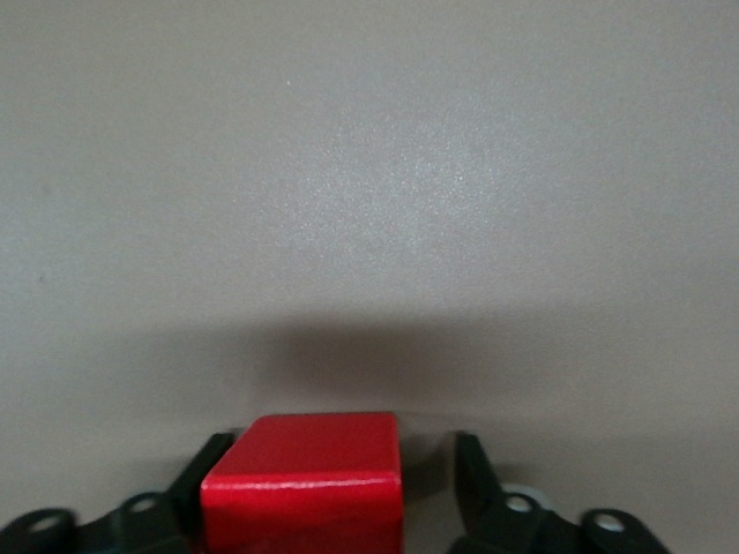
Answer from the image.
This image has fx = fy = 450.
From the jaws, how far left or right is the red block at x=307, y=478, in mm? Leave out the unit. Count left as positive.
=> 5
